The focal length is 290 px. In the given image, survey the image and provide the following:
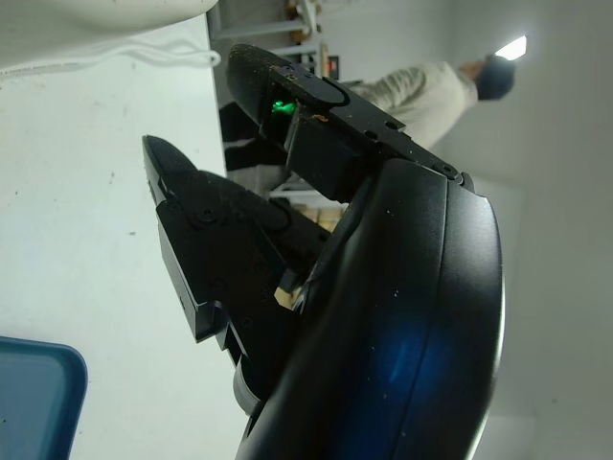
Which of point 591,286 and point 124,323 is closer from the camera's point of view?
point 124,323

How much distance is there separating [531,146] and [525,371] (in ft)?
6.37

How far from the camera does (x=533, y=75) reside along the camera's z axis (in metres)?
2.31

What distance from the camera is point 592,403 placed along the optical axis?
212.2 centimetres

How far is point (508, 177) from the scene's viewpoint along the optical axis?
2.50m

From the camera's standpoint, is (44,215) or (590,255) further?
(590,255)

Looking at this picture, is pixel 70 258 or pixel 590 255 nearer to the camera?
pixel 70 258

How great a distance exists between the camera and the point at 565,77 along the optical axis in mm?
2152

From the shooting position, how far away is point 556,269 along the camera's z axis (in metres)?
2.29

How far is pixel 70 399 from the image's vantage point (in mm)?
215

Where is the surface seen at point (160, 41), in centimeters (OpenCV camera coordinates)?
(-15.8, -21.2, 33.1)

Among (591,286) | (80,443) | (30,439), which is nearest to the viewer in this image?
(30,439)

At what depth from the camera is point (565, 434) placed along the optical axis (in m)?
2.25

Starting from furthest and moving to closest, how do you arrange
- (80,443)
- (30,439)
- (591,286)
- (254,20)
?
(254,20)
(591,286)
(80,443)
(30,439)

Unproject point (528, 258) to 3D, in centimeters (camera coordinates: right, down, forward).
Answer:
(197.3, 28.4, 243.1)

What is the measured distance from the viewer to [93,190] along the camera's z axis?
0.25 m

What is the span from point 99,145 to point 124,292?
0.14 m

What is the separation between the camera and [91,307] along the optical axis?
0.25m

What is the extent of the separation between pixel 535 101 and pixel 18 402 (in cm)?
321.9

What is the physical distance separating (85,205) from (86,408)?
17.3cm

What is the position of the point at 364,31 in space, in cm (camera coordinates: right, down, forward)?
(67.2, -192.1, 284.1)

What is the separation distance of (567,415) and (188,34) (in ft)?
11.51

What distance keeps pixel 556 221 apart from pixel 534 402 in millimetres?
1576
